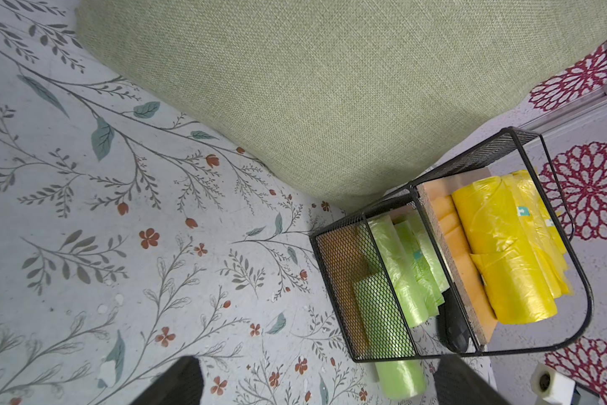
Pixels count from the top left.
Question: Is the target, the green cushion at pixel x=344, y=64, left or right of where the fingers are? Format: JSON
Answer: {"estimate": "right"}

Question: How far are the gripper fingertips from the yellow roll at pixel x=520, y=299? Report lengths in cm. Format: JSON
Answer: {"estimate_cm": 24.4}

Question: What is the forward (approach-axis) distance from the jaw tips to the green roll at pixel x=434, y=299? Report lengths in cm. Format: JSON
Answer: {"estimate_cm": 24.8}

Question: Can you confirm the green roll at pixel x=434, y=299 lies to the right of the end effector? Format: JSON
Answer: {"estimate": true}

